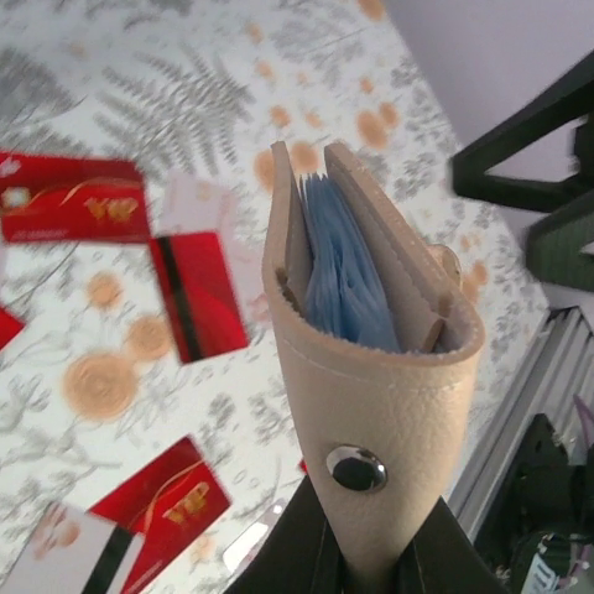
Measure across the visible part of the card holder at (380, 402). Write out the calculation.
Physical span ≈ 2.2 cm
Edge pixels: (284, 377), (483, 331)
Apparent span = sqrt((483 - 284)^2 + (377 - 331)^2) = 204 px
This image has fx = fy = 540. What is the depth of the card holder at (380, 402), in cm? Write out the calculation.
Distance = focal length * physical span / apparent span = 540 * 2.2 / 204 = 5.8 cm
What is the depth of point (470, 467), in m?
0.508
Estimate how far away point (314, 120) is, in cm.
48.5
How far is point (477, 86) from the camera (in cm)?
67.0
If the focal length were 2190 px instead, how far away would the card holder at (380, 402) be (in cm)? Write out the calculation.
Distance = focal length * physical span / apparent span = 2190 * 2.2 / 204 = 23.6 cm
